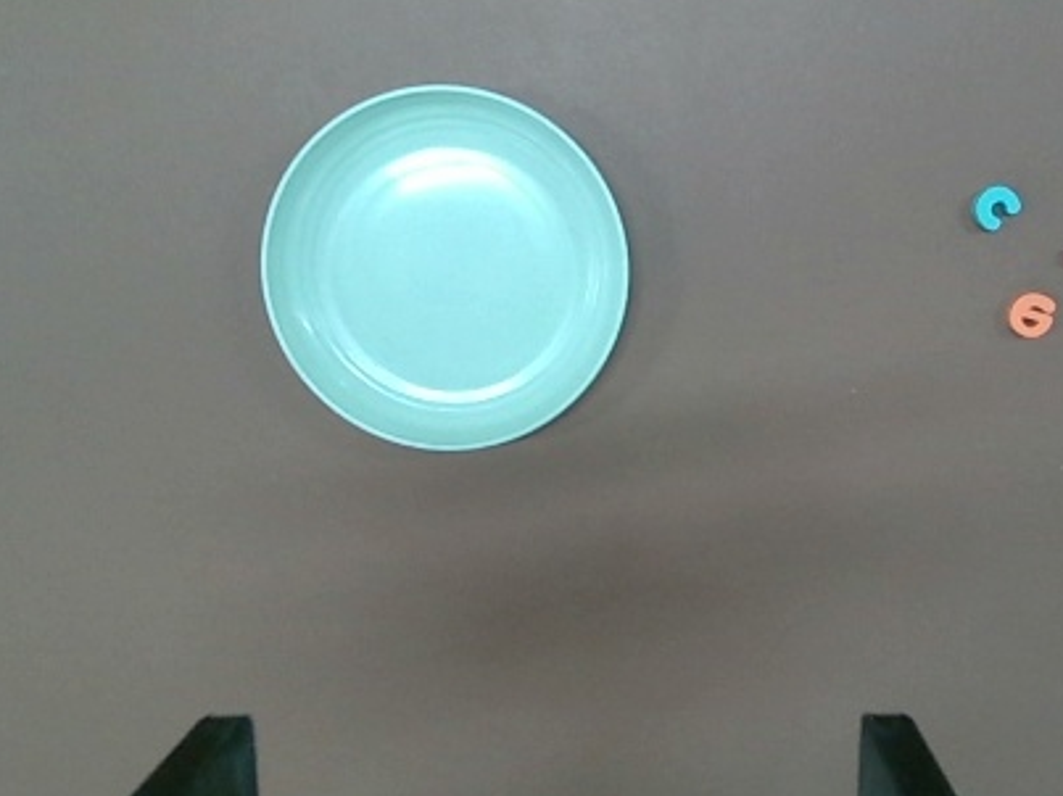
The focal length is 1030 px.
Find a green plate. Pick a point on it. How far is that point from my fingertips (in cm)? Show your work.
Where the fingertips would meet: pixel (561, 737), depth ~ 16.4 cm
Green plate: pixel (444, 254), depth ~ 56.6 cm
Forward = object depth - fingertip depth = 56.6 - 16.4 = 40.2 cm
Right of the fingertips ~ -9.0 cm
Down from the fingertips ~ -11.6 cm
Total distance = sqrt(forward**2 + right**2 + down**2) = sqrt(40.2**2 + (-9.0)**2 + (-11.6)**2) = 42.8 cm
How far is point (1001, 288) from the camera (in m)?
0.584
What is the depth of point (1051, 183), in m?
0.575
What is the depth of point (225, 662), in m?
0.607
